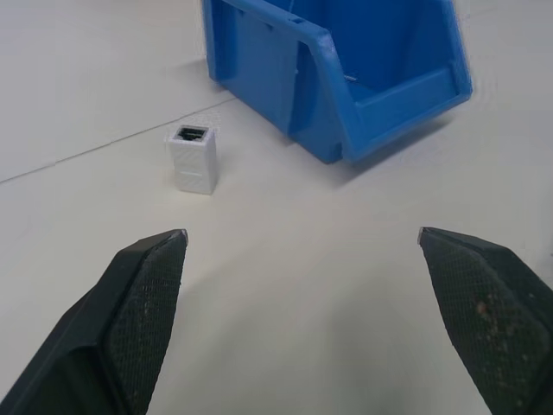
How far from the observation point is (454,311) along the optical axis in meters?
0.082

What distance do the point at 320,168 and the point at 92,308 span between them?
0.172 meters

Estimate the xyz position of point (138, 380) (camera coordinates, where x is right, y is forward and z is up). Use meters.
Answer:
(-0.027, 0.066, -0.033)

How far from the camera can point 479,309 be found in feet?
0.238

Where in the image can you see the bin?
(268,68)

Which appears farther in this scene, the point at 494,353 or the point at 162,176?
the point at 162,176

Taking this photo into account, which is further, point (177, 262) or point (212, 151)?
point (212, 151)

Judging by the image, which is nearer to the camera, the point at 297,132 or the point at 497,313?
the point at 497,313

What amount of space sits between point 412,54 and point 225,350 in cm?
22.2

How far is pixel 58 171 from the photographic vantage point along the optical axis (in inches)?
7.89

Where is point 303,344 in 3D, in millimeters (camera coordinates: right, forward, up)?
(11, 134, -54)

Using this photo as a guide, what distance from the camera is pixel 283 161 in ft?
0.718

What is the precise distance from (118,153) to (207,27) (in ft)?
0.352

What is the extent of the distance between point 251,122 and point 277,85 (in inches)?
1.78

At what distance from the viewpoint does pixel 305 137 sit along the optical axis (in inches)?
8.53

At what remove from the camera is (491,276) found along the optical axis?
0.069m

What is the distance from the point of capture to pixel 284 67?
19.3 centimetres

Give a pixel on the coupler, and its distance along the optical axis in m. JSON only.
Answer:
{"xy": [193, 159], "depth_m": 0.177}

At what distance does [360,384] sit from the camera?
0.398 ft
